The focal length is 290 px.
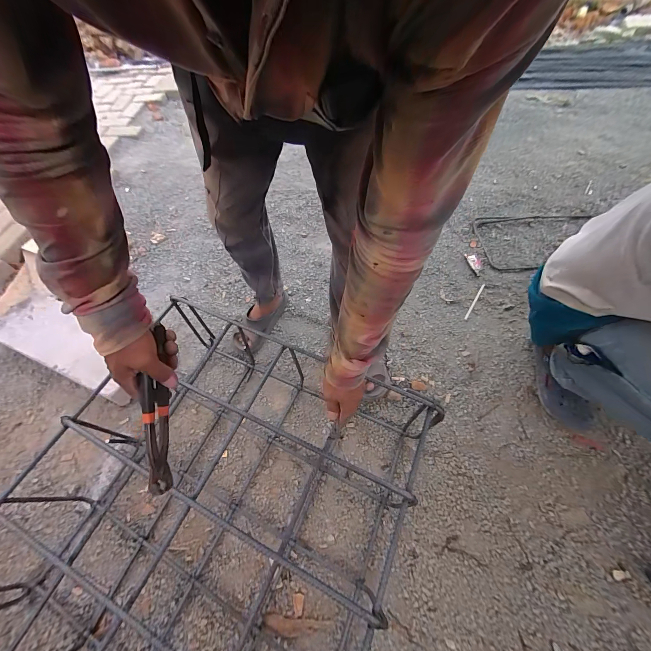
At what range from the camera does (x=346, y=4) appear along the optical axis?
0.555 ft

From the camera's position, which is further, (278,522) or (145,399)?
(278,522)

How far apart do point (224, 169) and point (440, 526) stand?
88.4cm

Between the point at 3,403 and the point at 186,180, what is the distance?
1.10 m

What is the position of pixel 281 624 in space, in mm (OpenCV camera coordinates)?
(-89, 599, 579)

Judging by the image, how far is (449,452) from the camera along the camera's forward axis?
735mm

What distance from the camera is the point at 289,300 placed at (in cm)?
101.2

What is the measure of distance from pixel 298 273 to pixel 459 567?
36.63 inches

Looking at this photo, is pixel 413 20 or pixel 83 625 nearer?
pixel 413 20

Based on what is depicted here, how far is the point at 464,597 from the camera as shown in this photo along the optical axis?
0.58 m

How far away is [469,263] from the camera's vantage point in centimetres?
103.8

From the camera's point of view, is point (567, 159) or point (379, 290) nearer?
point (379, 290)

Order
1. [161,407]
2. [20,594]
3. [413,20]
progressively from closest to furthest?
[413,20], [161,407], [20,594]

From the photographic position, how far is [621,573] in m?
0.57

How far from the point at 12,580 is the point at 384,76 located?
1115 millimetres

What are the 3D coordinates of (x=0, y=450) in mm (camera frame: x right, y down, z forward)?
(-869, 333, 773)

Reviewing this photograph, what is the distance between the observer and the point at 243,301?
1.03m

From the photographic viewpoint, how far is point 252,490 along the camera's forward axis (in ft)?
2.34

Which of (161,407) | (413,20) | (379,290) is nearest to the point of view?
(413,20)

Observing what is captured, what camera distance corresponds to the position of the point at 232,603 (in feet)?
1.98

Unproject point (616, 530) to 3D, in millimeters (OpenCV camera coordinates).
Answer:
(616, 434, 613)

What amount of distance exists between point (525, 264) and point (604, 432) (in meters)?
0.56

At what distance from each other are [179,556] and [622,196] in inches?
71.15
